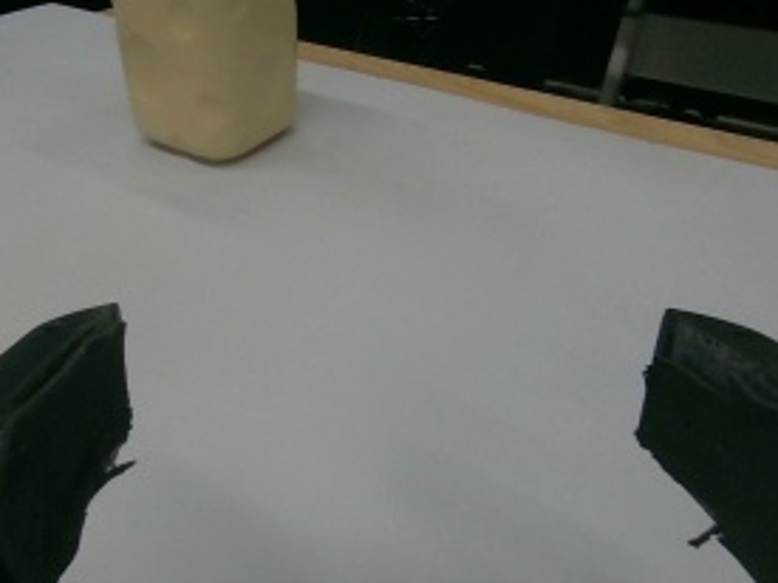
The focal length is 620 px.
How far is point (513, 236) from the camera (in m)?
0.304
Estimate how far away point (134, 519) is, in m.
0.186
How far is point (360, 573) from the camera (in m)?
0.173
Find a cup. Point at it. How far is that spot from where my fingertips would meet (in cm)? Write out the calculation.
Where the fingertips would meet: at (370, 340), depth ≈ 11.2 cm
Cup: at (210, 52), depth ≈ 31.5 cm
Ahead = object depth − fingertip depth = 31.5 − 11.2 = 20.3 cm
Right of the fingertips ≈ -6.6 cm
Down from the fingertips ≈ -13.6 cm
Distance = √(ahead² + right² + down²) = √(20.3² + (-6.6)² + (-13.6)²) = 25.3 cm
